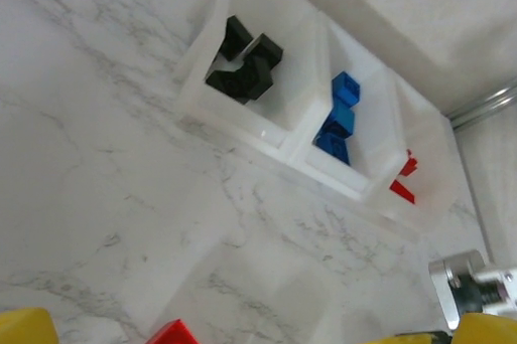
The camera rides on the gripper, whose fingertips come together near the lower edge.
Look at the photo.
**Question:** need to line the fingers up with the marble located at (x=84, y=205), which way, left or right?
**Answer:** left

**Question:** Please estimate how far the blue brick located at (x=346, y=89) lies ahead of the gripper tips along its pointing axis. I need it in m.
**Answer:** approximately 0.419 m

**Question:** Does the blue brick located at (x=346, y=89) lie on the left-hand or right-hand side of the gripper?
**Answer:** right

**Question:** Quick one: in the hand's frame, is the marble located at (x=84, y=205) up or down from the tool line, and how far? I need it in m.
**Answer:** 0.060 m down

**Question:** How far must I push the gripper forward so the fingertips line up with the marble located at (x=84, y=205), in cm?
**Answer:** approximately 16.7 cm

